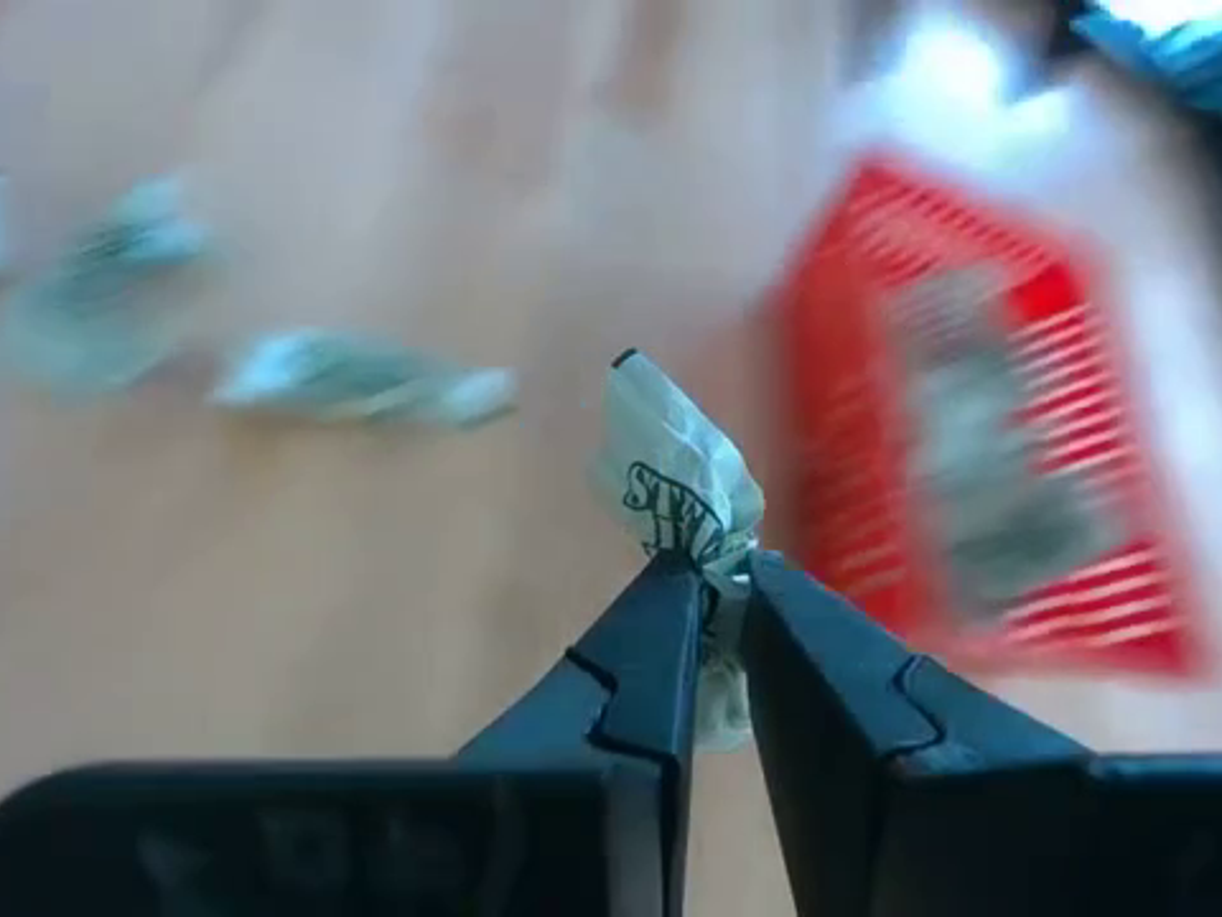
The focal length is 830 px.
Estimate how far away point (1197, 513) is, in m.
0.355
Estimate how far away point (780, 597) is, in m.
0.092
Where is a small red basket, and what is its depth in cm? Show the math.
Location: (983, 436)
Opposite edges: (862, 162), (1025, 671)
Size in the image = √((1025 - 862)² + (671 - 162)²) = 534 px
Real size ≈ 14.6 cm
Depth = focal length · real size / size in the image = 830 · 14.6 / 534 = 22.7 cm
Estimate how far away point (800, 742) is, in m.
0.082
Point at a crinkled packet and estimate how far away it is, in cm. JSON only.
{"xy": [701, 546], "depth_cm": 10.9}
